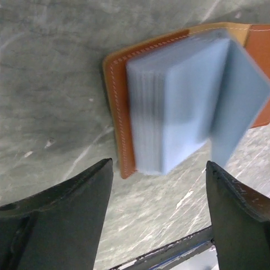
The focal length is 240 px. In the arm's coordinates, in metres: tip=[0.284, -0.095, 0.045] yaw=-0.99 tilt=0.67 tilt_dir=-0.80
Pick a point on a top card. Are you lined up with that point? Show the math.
Top card: at (242, 92)
Going straight down, the gripper lands at: (142, 147)
Error right in the image ≈ 0.059 m
Error up in the image ≈ 0.033 m
Image right, in the arm's axes = (cos(yaw), sin(yaw)) = (cos(-0.99), sin(-0.99)) = (0.549, -0.836)
Image up, in the arm's axes = (-sin(yaw), cos(yaw)) = (0.836, 0.549)
Move = error right * image right + error up * image up = 0.059 * (0.549, -0.836) + 0.033 * (0.836, 0.549) = (0.060, -0.031) m
Target = tip + move = (0.284, -0.095) + (0.060, -0.031) = (0.344, -0.126) m
Length of the move = sqrt(0.060^2 + (-0.031)^2) = 0.068 m
Lined up (within 0.02 m)? 0.068 >= 0.02, so no
